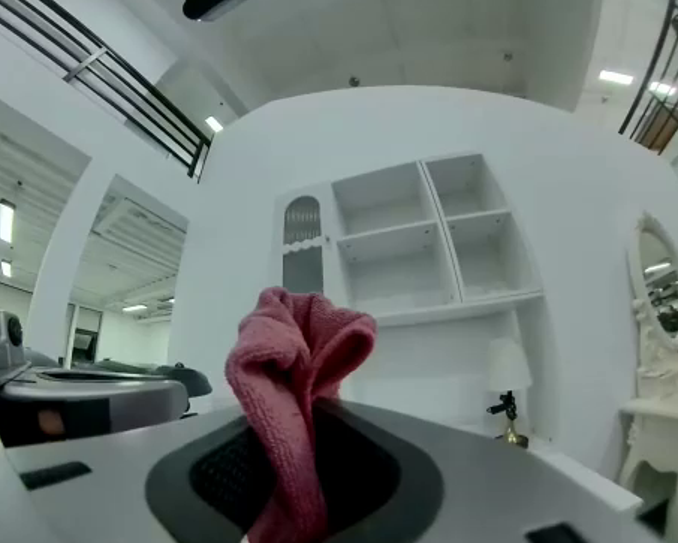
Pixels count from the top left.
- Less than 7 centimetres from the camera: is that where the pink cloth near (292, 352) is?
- No.
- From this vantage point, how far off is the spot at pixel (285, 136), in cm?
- 181.9 centimetres.
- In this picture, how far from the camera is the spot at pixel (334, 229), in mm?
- 927 millimetres.
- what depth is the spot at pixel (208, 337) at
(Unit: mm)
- 1282 millimetres.
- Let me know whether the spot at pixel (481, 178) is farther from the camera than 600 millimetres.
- Yes.
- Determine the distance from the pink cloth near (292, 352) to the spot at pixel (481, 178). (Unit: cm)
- 117.2 centimetres.
